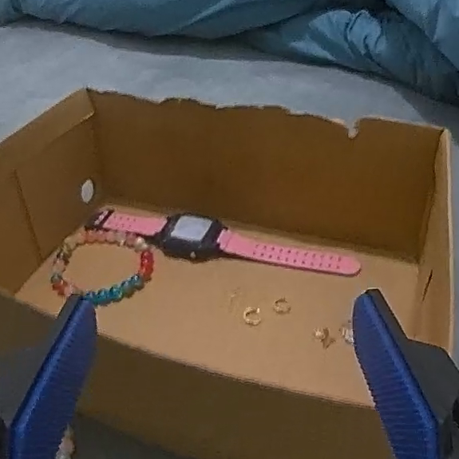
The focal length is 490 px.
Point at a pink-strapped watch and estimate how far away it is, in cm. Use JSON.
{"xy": [184, 235], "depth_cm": 37.6}
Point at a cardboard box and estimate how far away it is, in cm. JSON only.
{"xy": [274, 405], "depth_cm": 16.4}
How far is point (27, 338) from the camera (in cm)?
21.4
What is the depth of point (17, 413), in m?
0.073
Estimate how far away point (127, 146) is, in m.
0.411
